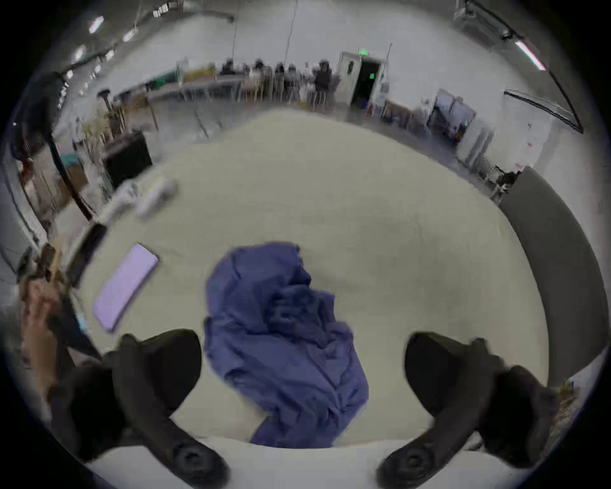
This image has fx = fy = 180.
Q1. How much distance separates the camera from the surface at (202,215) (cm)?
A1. The camera is 32.2 cm from the surface at (202,215).

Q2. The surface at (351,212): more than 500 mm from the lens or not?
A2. No.

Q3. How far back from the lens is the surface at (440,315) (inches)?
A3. Close to 10.4 in.

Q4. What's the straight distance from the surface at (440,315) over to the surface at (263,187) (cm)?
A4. It's about 46.6 cm.

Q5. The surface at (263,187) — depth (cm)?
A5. Somewhere near 40.2 cm.

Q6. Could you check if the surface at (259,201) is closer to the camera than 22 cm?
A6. No.

